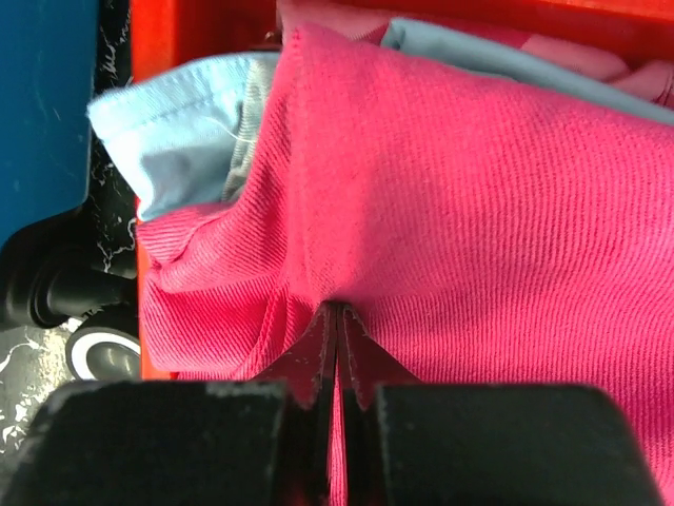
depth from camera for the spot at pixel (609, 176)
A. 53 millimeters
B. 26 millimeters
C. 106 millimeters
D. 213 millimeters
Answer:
C. 106 millimeters
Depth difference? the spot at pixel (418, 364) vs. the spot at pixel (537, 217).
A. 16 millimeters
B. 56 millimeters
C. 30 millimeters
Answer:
C. 30 millimeters
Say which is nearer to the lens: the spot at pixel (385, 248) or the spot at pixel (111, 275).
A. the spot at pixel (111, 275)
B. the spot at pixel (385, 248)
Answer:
B. the spot at pixel (385, 248)
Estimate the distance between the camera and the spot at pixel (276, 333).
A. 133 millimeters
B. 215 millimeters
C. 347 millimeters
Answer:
A. 133 millimeters
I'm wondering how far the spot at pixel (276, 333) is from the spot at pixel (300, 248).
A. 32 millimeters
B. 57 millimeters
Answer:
A. 32 millimeters
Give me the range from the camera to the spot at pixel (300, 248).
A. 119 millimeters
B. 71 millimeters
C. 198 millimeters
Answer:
A. 119 millimeters
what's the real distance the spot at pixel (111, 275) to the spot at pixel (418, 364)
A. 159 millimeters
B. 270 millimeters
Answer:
A. 159 millimeters
